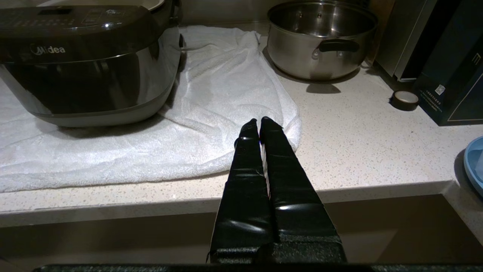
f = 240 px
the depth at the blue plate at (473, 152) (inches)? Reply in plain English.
Looking through the camera, the blue plate at (473, 152) is about 15 inches away.

